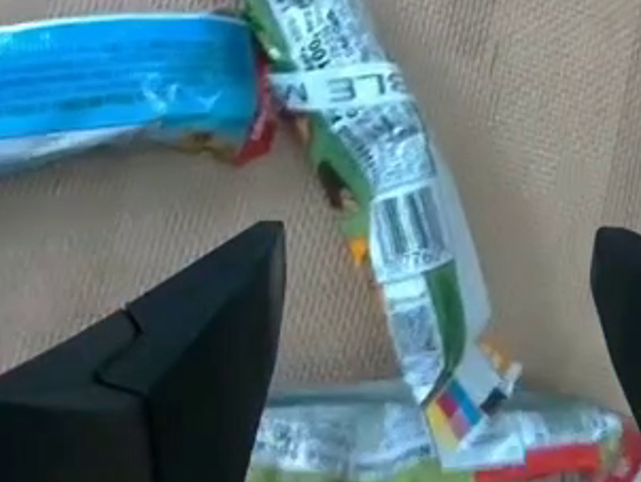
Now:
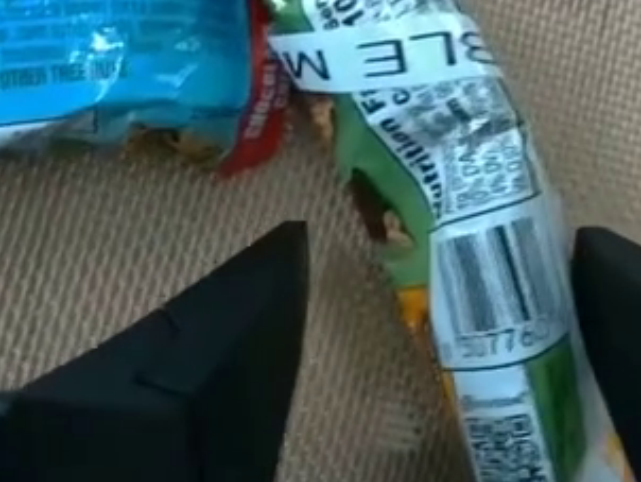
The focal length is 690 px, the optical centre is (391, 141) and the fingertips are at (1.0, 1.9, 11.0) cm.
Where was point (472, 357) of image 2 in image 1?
[394, 273]
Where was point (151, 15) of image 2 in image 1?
[195, 62]
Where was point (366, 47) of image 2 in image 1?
[330, 82]
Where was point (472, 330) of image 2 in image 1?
[394, 255]
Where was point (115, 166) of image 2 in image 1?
[164, 157]
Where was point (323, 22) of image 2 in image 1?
[305, 66]
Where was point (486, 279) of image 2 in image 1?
[403, 224]
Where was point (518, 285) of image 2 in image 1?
[422, 227]
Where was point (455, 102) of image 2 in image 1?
[384, 117]
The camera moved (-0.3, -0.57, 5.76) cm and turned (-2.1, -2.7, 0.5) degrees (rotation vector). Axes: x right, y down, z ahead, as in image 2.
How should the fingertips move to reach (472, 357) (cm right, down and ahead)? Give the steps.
In image 1: (394, 273)
Lens distortion: small
With the camera's turn undone = (394, 273) rotated by (2.1, 2.7, -0.5) degrees = (427, 247)
Disparity in y = 247 − 357 = -110 px
Pixels from centre = 247 − 141 = 106 px
Depth = (focal length × move down − pixels from centre × move ahead) ÷ disparity = (690 × (-0.57) − 106 × 5.76) ÷ (-110) = (-393.3 − 610.56) ÷ (-110) = -1003.86 ÷ (-110) = 9.1 cm
Right of the camera = (x − centre x) × depth ÷ focal length = (472 − 391) × 9.1 ÷ 690 = 1.1 cm
Down from the camera = (y − centre y) × depth ÷ focal length = (357 − 141) × 9.1 ÷ 690 = 2.8 cm
From the fingertips = (right, down, depth) − fingertips = (1.1, 2.8, 9.1) − (1.0, 1.9, 11.0) = (0.1, 0.9, -1.9) cm
Between the fingers? yes
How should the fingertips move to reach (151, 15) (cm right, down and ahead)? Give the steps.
In image 1: (195, 62)
Lens distortion: small
With the camera's turn undone = (195, 62) rotated by (2.1, 2.7, -0.5) degrees = (228, 39)
Disparity in x = 228 − 151 = 77 px
Pixels from centre = 228 − 391 = -163 px
Depth = (focal length × move right − pixels from centre × move ahead) ÷ disparity = (690 × (-0.3) − (-163) × 5.76) ÷ 77 = (-207 − (-938.88)) ÷ 77 = 731.88 ÷ 77 = 9.5 cm
Right of the camera = (x − centre x) × depth ÷ focal length = (151 − 391) × 9.5 ÷ 690 = -3.3 cm
Down from the camera = (y − centre y) × depth ÷ focal length = (15 − 141) × 9.5 ÷ 690 = -1.7 cm
From the fingertips = (right, down, depth) − fingertips = (-3.3, -1.7, 9.5) − (1.0, 1.9, 11.0) = (-4.3, -3.6, -1.5) cm
Between the fingers? no
